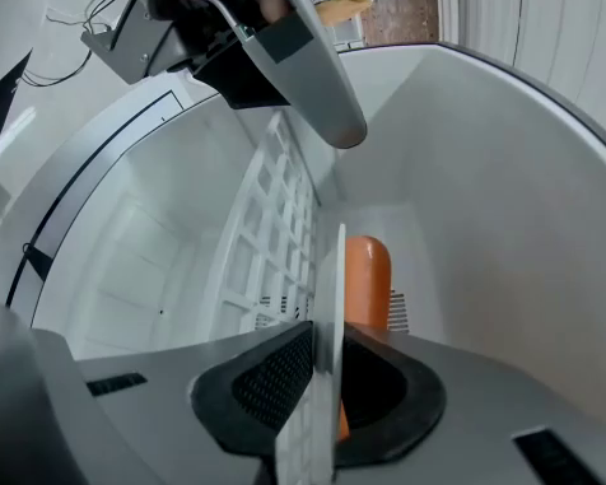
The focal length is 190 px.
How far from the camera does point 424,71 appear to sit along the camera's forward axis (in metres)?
0.11

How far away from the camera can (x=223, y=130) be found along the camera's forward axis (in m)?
0.17

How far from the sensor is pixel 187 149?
194 mm

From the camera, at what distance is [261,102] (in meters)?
0.11

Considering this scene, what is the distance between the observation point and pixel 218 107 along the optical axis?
15.6 cm

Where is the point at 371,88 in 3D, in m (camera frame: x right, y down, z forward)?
(0.061, -0.142, 0.138)

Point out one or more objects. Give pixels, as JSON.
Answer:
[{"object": "plate", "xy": [306, 465]}]

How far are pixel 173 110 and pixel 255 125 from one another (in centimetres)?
35.5

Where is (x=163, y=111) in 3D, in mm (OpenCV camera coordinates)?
(-311, -273, 315)

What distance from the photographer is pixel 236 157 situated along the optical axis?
0.652ft

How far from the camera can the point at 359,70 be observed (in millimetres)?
126

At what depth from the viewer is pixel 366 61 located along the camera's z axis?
0.12 m
